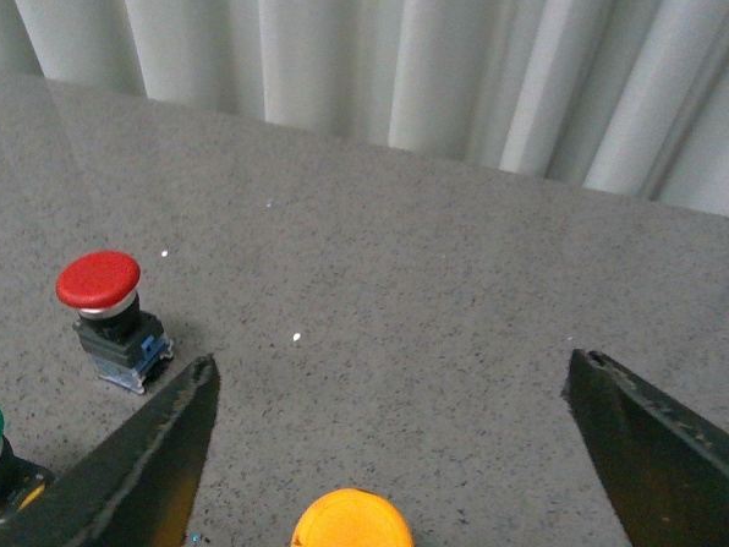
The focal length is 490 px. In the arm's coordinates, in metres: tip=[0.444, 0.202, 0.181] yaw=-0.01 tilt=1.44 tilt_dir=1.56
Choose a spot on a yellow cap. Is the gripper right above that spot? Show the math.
Yellow cap: pixel (350, 521)
Going straight down, the gripper lands at: (361, 541)
Gap right in the image: about -0.003 m
Gap up in the image: about 0.006 m
Image right, in the arm's axes = (cos(yaw), sin(yaw)) = (cos(-0.01), sin(-0.01)) = (1.000, -0.010)
Image up, in the arm's axes = (-sin(yaw), cos(yaw)) = (0.010, 1.000)
Move = gap right * image right + gap up * image up = -0.003 * (1.000, -0.010) + 0.006 * (0.010, 1.000) = (-0.003, 0.006) m
Goal = tip + move = (0.444, 0.202) + (-0.003, 0.006) = (0.441, 0.208) m
Length of the move = sqrt((-0.003)^2 + 0.006^2) = 0.007 m
Lined up (within 0.02 m)? 0.007 < 0.02, so yes
